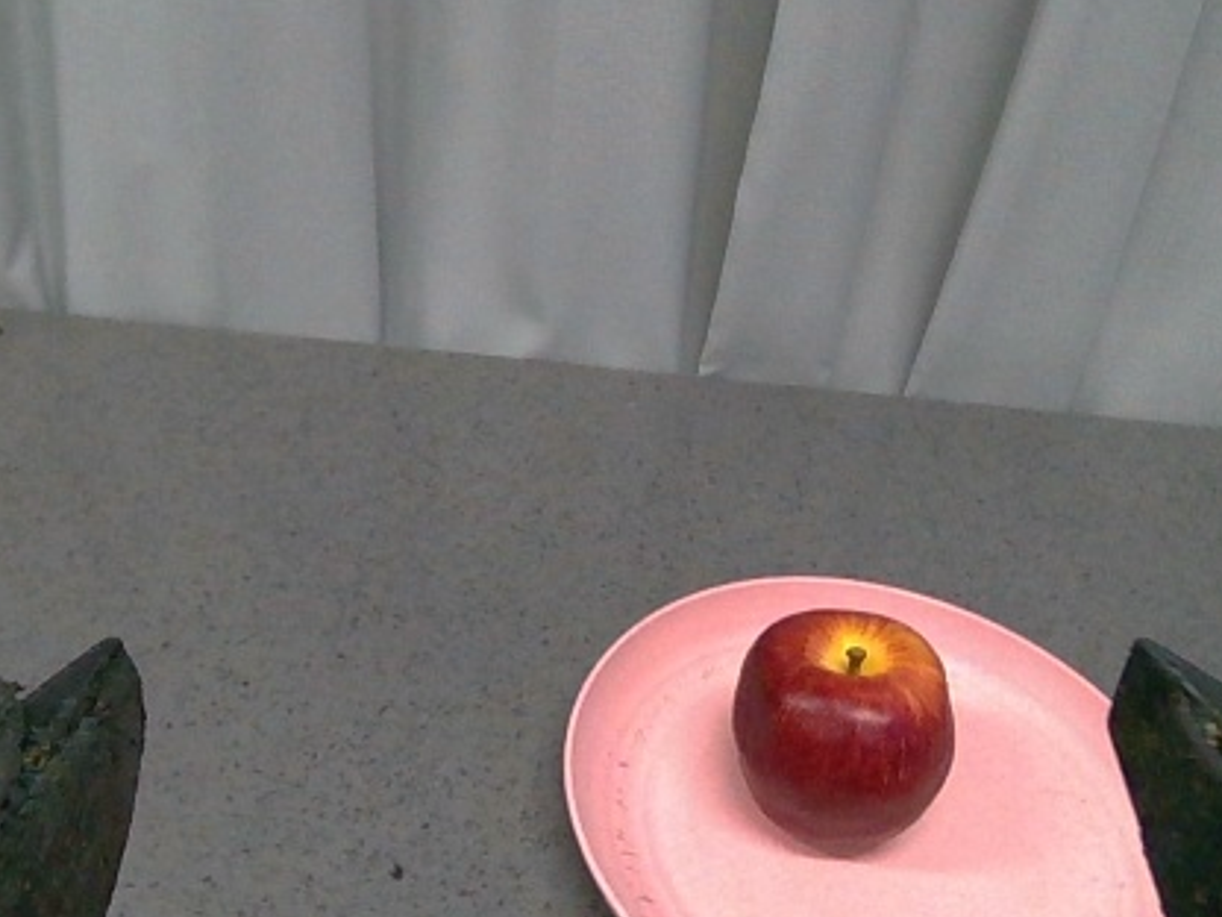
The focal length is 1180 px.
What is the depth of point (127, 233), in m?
0.745
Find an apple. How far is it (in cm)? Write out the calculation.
Location: (841, 698)
Edges: (843, 609), (843, 850)
Apparent size = 850 − 609 = 241 px
Real size ≈ 8.4 cm
Depth = focal length × real size ÷ apparent size = 1180 × 8.4 ÷ 241 = 41.1 cm
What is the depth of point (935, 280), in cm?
70.7
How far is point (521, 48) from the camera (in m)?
0.657
